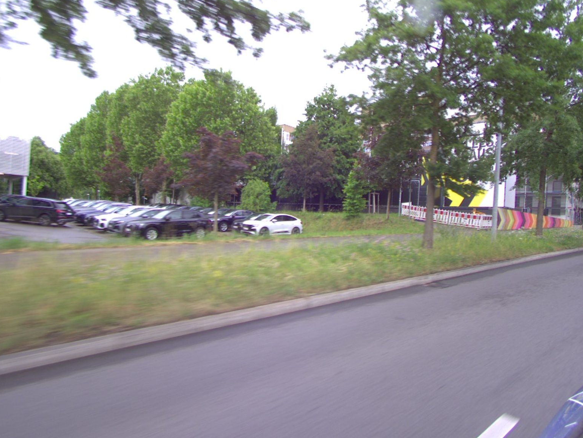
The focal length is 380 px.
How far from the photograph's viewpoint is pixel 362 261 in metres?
8.86

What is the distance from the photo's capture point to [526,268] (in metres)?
11.0

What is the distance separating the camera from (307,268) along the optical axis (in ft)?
25.5

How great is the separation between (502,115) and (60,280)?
14028 mm

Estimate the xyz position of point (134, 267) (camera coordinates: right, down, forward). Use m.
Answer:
(-2.82, 0.83, 6.66)

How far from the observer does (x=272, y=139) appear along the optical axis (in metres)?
39.8

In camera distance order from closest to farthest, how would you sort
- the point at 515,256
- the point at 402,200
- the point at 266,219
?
the point at 515,256 < the point at 266,219 < the point at 402,200

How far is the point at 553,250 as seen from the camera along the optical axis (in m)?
15.4

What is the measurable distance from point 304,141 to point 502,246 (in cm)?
2030

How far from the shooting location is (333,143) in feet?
111

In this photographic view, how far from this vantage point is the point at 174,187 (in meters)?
16.0

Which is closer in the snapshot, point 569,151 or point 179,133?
point 569,151

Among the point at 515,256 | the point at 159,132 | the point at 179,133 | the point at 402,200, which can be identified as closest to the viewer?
the point at 515,256

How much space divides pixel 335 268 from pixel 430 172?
16.5ft

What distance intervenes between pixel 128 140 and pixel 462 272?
49.1 m

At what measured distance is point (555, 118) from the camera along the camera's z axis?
19.6 meters

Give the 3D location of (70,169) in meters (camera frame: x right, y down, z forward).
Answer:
(-42.22, -9.00, 70.39)

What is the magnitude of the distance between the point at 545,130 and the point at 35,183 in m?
87.8

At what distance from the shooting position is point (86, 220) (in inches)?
960

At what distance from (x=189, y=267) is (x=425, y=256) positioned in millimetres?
5948

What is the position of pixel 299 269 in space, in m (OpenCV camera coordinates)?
(0.17, 1.00, 7.73)

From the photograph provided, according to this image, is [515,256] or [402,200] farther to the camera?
[402,200]

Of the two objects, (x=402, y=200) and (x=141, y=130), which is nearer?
(x=402, y=200)
